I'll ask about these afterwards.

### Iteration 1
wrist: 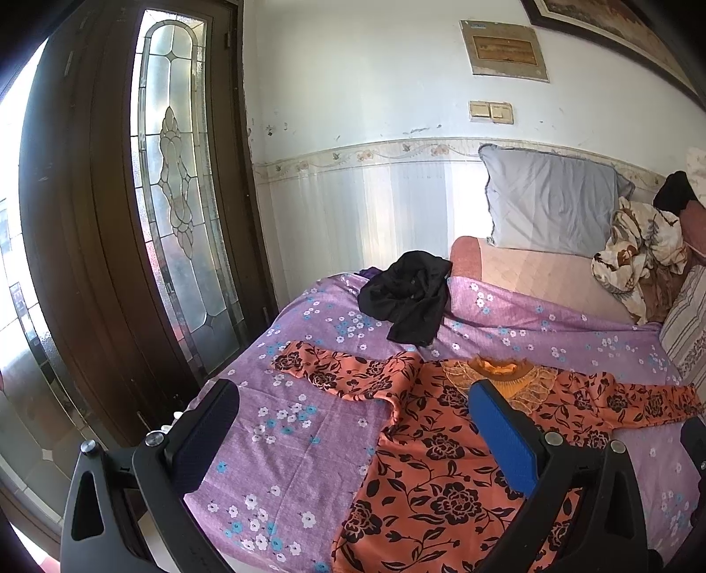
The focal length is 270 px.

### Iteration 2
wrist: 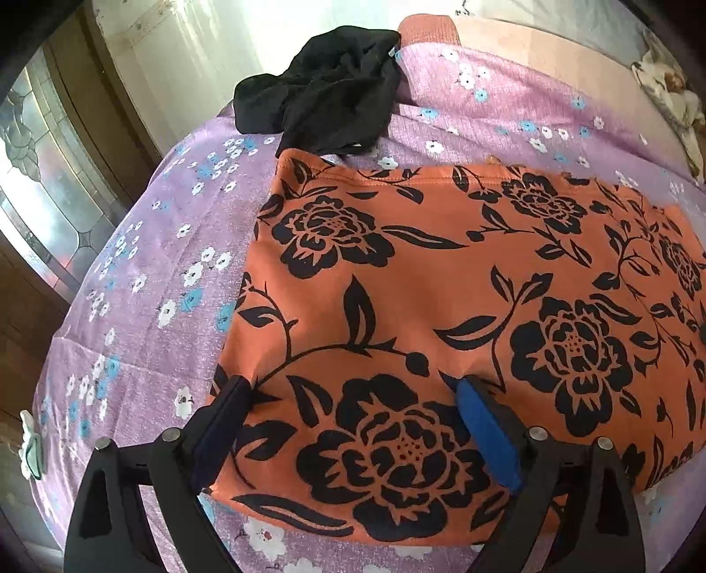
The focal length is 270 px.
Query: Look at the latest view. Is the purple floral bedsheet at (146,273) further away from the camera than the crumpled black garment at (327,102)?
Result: nope
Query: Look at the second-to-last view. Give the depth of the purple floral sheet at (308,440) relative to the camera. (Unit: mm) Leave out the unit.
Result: 446

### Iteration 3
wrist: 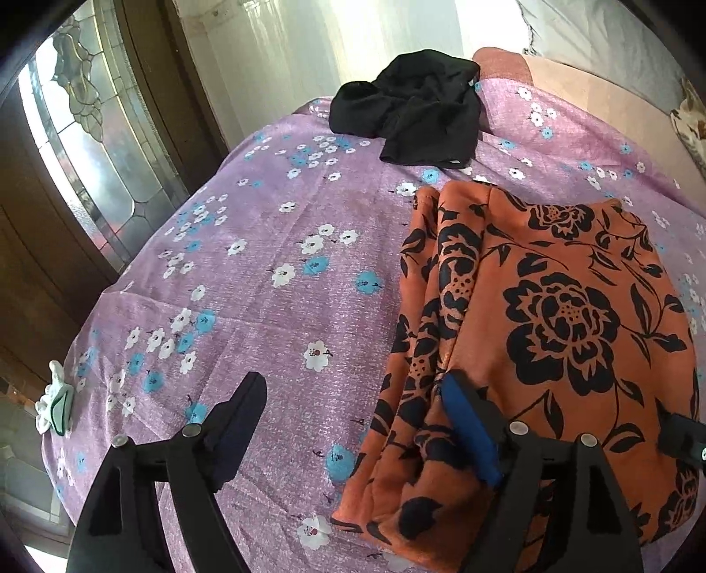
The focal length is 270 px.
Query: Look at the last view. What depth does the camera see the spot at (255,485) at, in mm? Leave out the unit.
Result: 121
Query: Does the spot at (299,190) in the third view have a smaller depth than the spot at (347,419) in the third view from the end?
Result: yep
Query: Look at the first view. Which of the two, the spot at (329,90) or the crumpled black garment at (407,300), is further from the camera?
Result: spot at (329,90)
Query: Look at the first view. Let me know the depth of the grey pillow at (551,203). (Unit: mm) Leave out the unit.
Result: 702
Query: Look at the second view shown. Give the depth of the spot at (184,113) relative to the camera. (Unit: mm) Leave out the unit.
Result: 638
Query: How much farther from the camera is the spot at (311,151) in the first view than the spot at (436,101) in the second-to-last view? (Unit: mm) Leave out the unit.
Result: 735
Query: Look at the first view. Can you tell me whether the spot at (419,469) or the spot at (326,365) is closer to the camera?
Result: spot at (419,469)
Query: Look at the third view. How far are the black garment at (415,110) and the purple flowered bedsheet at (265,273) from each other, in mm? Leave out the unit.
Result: 314
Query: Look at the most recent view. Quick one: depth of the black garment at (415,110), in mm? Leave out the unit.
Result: 313
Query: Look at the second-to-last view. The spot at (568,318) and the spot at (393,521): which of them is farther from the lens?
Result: spot at (568,318)
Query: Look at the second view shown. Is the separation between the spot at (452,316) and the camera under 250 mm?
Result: yep
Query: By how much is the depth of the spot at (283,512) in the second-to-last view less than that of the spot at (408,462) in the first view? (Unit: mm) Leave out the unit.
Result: 292
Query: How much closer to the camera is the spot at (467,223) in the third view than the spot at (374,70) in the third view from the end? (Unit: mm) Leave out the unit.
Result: 657
